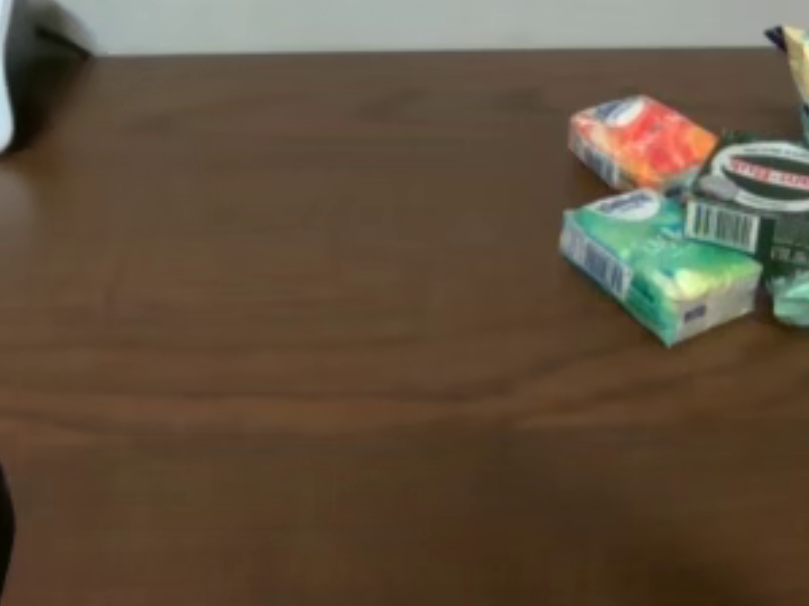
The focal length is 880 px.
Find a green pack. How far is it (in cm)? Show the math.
Location: (680, 280)
Endpoints: (591, 203), (728, 317)
Apparent span = √((728 − 591)² + (317 − 203)²) = 178 px
Real span ≈ 7.7 cm
Distance from the camera = focal length × real span / apparent span = 880 × 7.7 / 178 = 38.1 cm
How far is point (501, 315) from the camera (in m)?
0.378
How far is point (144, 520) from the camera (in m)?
0.285
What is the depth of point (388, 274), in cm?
39.9
